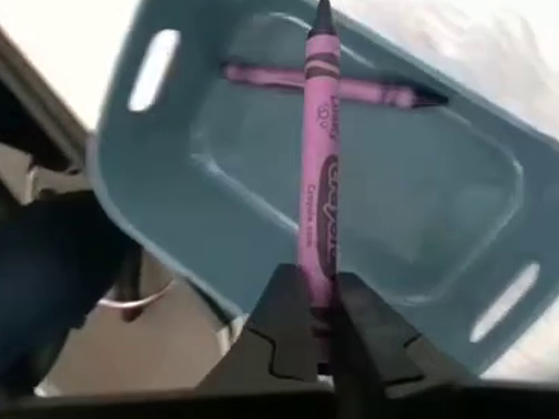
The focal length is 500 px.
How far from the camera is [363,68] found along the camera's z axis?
0.619 ft

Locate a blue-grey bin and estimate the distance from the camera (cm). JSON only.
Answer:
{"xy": [438, 194], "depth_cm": 18.9}

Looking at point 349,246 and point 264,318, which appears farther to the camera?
point 349,246

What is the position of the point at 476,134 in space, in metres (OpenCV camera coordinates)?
(0.071, -0.027, 0.180)

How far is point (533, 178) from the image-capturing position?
6.81 inches

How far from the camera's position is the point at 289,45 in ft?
0.658

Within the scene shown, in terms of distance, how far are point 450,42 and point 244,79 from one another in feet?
0.265

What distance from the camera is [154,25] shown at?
0.166 meters

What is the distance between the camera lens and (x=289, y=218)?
213 millimetres

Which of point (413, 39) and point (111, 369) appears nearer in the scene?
point (413, 39)

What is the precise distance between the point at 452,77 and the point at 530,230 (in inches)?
2.41

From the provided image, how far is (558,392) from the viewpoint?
1.47 inches

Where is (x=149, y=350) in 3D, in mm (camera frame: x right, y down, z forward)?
(-272, 296, 1038)

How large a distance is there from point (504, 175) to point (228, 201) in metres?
0.108

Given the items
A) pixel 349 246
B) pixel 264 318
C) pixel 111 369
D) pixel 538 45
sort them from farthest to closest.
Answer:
pixel 111 369 > pixel 349 246 > pixel 538 45 > pixel 264 318

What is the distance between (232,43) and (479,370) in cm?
15.3

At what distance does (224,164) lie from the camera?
222 millimetres

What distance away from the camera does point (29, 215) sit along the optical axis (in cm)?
50.9

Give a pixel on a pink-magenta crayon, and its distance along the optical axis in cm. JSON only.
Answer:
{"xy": [321, 146], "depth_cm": 10.4}
